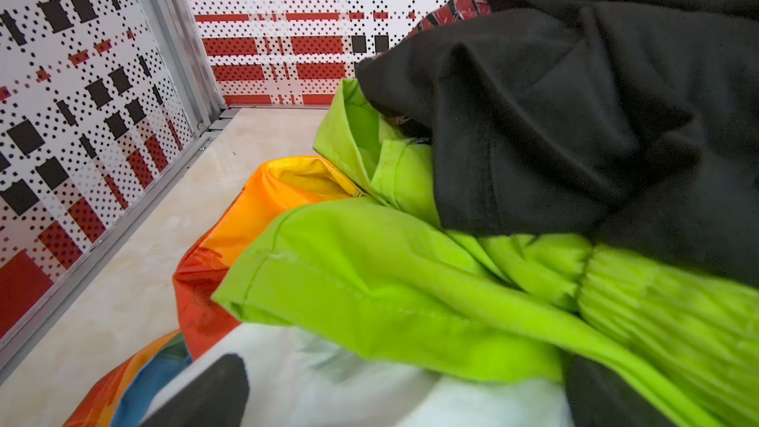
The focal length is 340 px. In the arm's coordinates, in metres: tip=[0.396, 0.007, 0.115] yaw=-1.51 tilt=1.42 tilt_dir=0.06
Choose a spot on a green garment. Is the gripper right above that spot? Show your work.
Green garment: at (457, 304)
Spot straight below the gripper: (400, 377)
Offset right in the picture: about 0.017 m
Offset up in the picture: about 0.013 m
Picture right, in the arm's axes = (cos(yaw), sin(yaw)) = (cos(-1.51), sin(-1.51)) = (0.061, -0.998)
Picture up, in the arm's axes = (-sin(yaw), cos(yaw)) = (0.998, 0.061)
Move = offset right * picture right + offset up * picture up = 0.017 * (0.061, -0.998) + 0.013 * (0.998, 0.061) = (0.014, -0.016) m
Target = tip + move = (0.396, 0.007) + (0.014, -0.016) = (0.410, -0.009) m
Distance to move = sqrt(0.014^2 + (-0.016)^2) = 0.021 m
Lined up (within 0.02 m)? 0.021 >= 0.02, so no
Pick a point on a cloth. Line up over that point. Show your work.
Cloth: at (287, 183)
Spot straight below the gripper: (400, 377)
Offset right in the picture: about -0.056 m
Offset up in the picture: about 0.092 m
Picture right, in the arm's axes = (cos(yaw), sin(yaw)) = (cos(-1.51), sin(-1.51)) = (0.061, -0.998)
Picture up, in the arm's axes = (-sin(yaw), cos(yaw)) = (0.998, 0.061)
Move = offset right * picture right + offset up * picture up = -0.056 * (0.061, -0.998) + 0.092 * (0.998, 0.061) = (0.088, 0.061) m
Target = tip + move = (0.396, 0.007) + (0.088, 0.061) = (0.484, 0.068) m
Distance to move = sqrt(0.088^2 + 0.061^2) = 0.107 m
Lined up to begin with (within 0.02 m)? 0.107 >= 0.02, so no
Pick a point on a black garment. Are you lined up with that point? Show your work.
Black garment: at (653, 111)
Spot straight below the gripper: (400, 377)
Offset right in the picture: about 0.072 m
Offset up in the picture: about 0.038 m
Picture right, in the arm's axes = (cos(yaw), sin(yaw)) = (cos(-1.51), sin(-1.51)) = (0.061, -0.998)
Picture up, in the arm's axes = (-sin(yaw), cos(yaw)) = (0.998, 0.061)
Move = offset right * picture right + offset up * picture up = 0.072 * (0.061, -0.998) + 0.038 * (0.998, 0.061) = (0.042, -0.070) m
Target = tip + move = (0.396, 0.007) + (0.042, -0.070) = (0.438, -0.063) m
Distance to move = sqrt(0.042^2 + (-0.070)^2) = 0.082 m
Lined up (within 0.02 m)? 0.082 >= 0.02, so no
